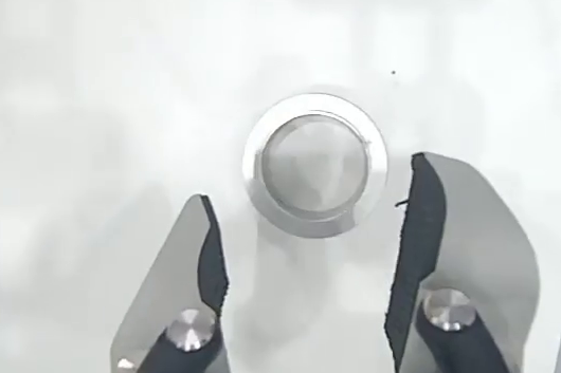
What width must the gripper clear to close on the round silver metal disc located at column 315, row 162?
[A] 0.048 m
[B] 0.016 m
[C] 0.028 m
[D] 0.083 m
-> A
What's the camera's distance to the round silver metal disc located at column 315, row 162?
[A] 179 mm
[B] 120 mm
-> A
